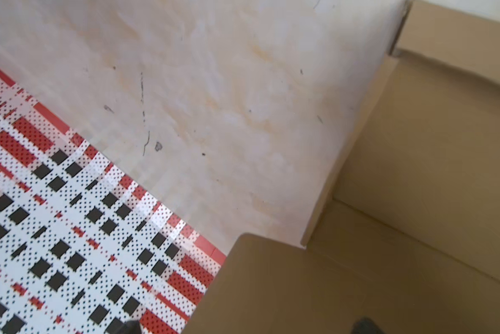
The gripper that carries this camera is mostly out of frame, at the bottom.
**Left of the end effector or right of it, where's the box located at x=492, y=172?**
Right

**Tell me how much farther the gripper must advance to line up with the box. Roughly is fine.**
74 millimetres

